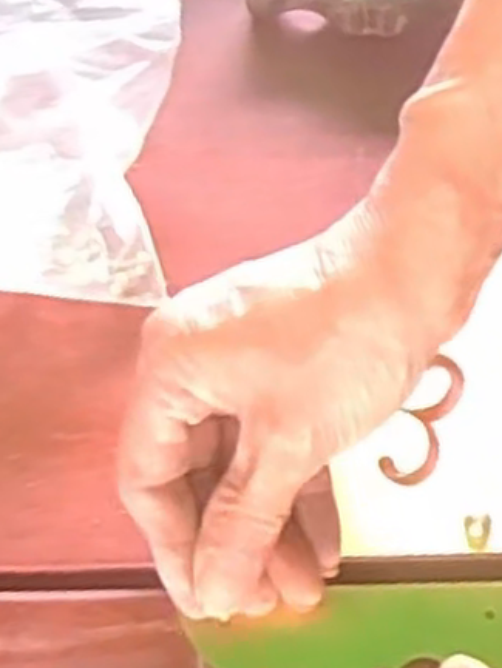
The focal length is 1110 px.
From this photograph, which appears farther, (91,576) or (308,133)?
(308,133)

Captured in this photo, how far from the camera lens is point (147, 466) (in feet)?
1.07

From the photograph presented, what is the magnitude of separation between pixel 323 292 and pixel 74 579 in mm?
137

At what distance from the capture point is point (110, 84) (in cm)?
38.7

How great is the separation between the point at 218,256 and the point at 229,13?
0.12 m

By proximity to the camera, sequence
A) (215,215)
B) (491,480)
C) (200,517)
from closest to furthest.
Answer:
(200,517), (491,480), (215,215)

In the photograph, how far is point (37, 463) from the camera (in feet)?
1.25

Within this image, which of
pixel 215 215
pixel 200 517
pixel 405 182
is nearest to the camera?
pixel 405 182

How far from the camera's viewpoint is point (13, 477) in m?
0.38

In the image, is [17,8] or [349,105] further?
[349,105]

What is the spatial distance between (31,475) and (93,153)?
11.1 cm

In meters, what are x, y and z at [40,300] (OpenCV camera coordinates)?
(-0.076, -0.013, 0.404)

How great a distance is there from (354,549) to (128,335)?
0.11 m

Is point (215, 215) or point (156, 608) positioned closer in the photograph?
point (156, 608)

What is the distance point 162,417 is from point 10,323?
10.7 centimetres

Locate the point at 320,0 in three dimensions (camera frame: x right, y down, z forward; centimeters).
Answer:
(2.9, -13.8, 44.7)

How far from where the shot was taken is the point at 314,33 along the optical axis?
458 millimetres

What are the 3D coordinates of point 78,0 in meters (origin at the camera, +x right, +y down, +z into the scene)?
(-0.061, -0.117, 0.383)

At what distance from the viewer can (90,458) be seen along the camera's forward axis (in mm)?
381

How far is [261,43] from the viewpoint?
460mm

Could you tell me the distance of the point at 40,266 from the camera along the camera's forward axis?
0.40m

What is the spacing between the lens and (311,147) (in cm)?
43.3
